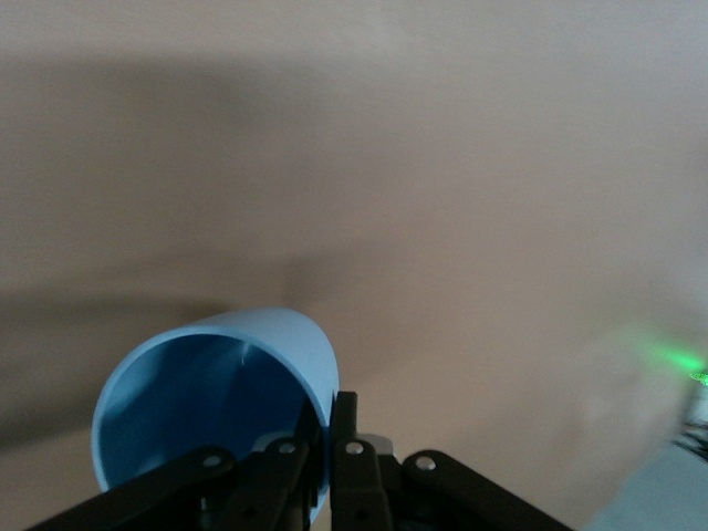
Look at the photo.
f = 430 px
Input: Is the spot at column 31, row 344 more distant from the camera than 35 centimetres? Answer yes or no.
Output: No
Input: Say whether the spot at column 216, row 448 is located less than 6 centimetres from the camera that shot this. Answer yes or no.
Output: No
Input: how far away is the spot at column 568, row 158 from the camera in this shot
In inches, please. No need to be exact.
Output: Roughly 15 inches.
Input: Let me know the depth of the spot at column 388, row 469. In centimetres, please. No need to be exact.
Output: I'd estimate 12 centimetres.
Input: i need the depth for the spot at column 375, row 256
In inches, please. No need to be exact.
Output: The spot at column 375, row 256 sits about 11 inches away.
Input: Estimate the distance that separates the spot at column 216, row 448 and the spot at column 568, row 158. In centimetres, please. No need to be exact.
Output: They're about 37 centimetres apart.
